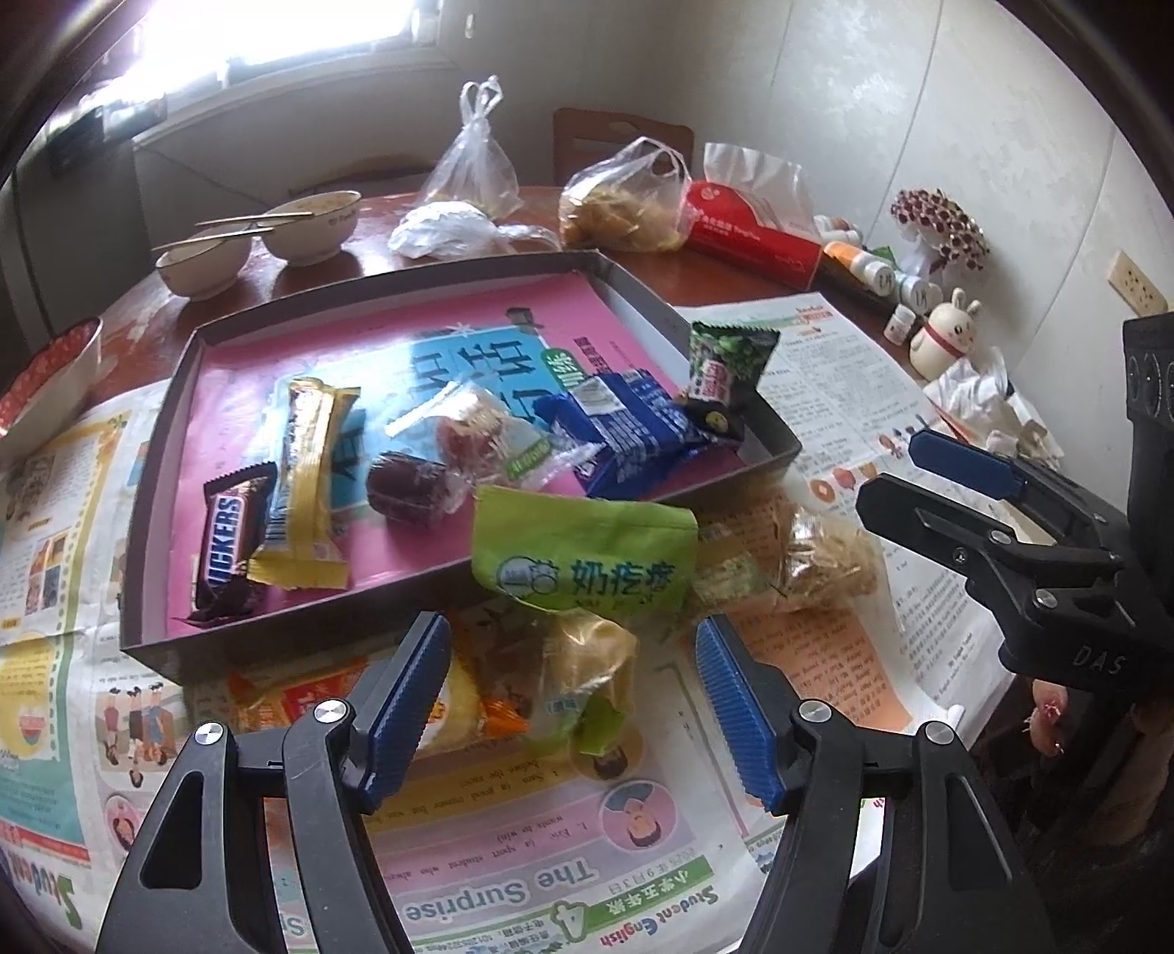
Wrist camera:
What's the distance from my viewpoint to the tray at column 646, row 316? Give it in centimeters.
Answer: Looks like 28.4 cm.
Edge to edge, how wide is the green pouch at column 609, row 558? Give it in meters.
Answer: I'd put it at 0.036 m.
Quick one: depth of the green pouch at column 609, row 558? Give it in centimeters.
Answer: Roughly 14.9 cm.
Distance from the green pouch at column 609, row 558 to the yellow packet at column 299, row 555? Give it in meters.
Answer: Around 0.114 m, point to point.
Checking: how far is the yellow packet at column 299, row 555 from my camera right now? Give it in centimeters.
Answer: Approximately 14.5 cm.
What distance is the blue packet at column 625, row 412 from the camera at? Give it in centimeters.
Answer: 20.1 cm from the camera.
